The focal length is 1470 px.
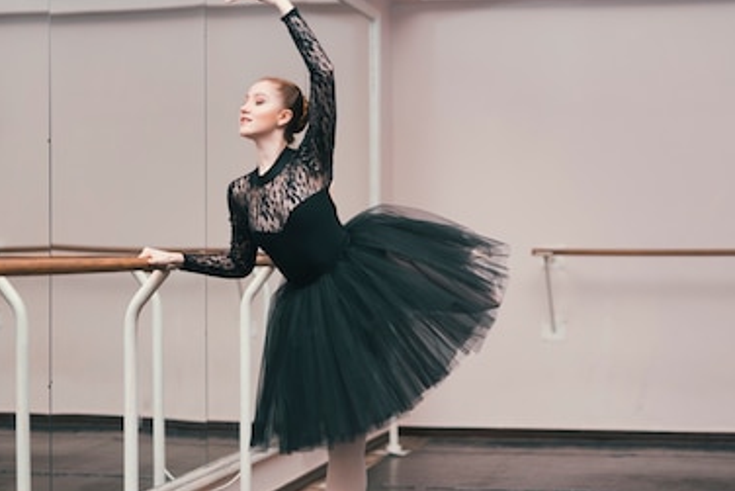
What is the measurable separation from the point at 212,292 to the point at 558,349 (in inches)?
112

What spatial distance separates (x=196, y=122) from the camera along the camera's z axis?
4534 mm

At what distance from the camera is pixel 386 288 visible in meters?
3.39

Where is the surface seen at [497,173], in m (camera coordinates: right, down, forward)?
(0.63, -0.35, 7.22)

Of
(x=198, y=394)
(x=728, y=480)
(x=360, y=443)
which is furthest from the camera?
(x=728, y=480)

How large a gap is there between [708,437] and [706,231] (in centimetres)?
98

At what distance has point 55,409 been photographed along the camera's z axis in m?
3.55

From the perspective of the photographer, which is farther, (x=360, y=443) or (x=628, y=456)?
(x=628, y=456)

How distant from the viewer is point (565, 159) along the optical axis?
7151 millimetres

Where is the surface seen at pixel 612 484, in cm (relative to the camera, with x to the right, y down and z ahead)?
(95, 93, 570)

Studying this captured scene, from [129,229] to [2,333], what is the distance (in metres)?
0.82

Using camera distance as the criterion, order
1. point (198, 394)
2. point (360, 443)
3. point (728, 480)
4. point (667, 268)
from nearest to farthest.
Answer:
1. point (360, 443)
2. point (198, 394)
3. point (728, 480)
4. point (667, 268)

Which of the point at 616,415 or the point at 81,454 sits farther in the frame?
the point at 616,415

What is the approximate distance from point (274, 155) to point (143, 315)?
111 cm

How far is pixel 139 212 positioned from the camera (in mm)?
4110

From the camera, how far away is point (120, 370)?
3.88 metres

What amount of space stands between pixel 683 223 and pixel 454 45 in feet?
4.60

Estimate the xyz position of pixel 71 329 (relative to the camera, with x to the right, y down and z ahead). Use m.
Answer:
(-0.74, 0.21, 3.66)

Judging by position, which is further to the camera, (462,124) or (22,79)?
(462,124)

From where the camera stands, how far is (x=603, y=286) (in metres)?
7.09

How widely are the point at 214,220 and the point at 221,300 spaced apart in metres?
0.27

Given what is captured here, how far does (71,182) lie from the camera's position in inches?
143

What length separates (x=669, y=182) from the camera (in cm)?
707
